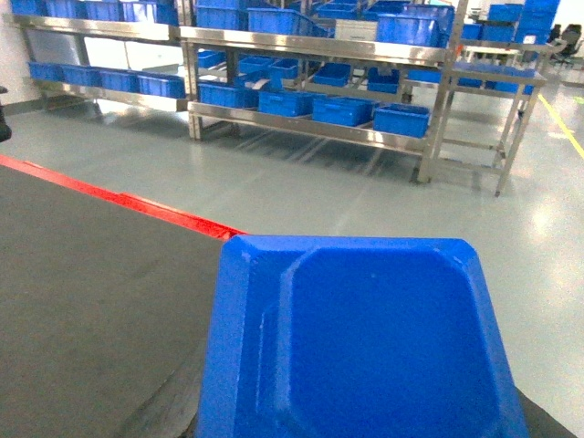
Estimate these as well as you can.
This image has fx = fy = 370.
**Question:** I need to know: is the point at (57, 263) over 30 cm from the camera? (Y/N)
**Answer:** Y.

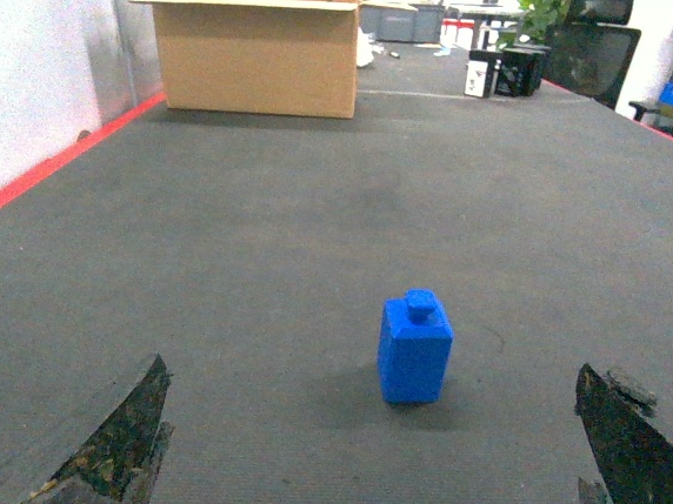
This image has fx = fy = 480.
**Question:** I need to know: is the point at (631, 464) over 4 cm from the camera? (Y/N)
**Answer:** Y.

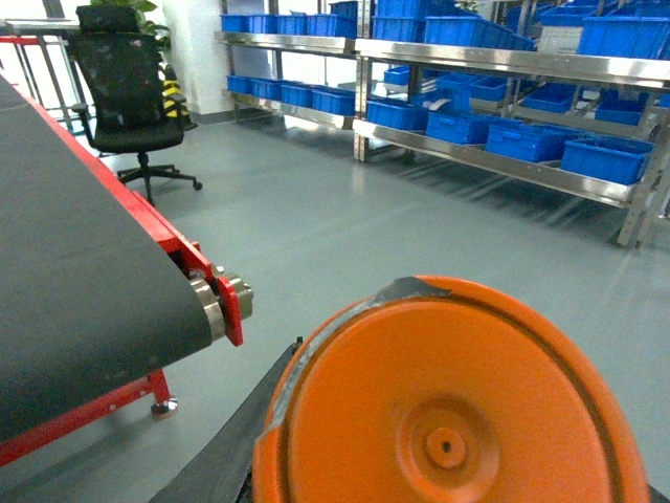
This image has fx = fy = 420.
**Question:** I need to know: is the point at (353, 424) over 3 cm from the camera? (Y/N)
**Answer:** Y.

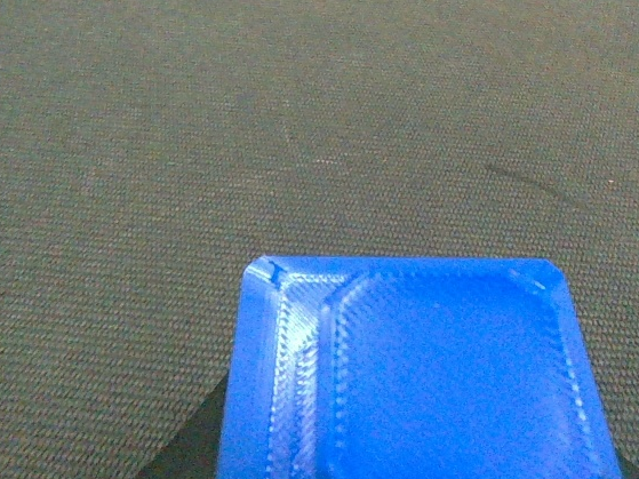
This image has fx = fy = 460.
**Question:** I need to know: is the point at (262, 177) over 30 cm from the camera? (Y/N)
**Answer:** N.

